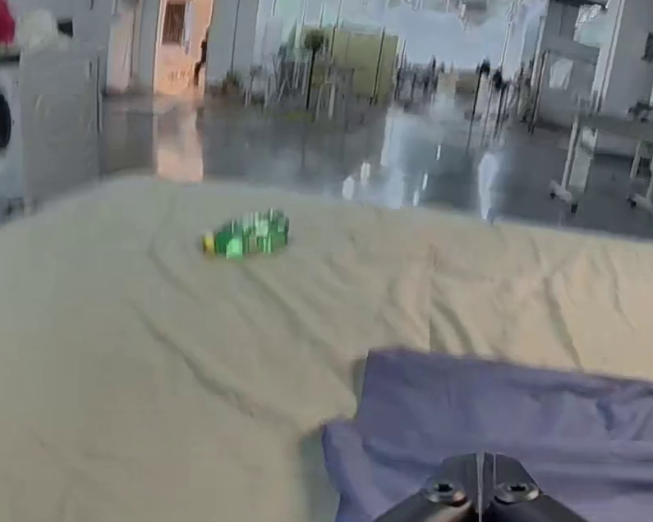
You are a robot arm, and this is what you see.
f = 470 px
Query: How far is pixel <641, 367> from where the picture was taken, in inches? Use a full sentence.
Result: In camera coordinates, pixel <641, 367> has a depth of 20.2 in.
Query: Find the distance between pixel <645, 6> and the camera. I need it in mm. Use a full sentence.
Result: The camera is separated from pixel <645, 6> by 4423 mm.
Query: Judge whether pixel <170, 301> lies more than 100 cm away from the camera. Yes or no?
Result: No
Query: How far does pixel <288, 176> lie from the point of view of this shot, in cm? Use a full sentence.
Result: The estimated depth of pixel <288, 176> from the camera is 335.8 cm.
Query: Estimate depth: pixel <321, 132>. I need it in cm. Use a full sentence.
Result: The camera is separated from pixel <321, 132> by 500.9 cm.
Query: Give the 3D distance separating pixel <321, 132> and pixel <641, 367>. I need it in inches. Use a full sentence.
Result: The straight-line distance between pixel <321, 132> and pixel <641, 367> is 188.0 in.
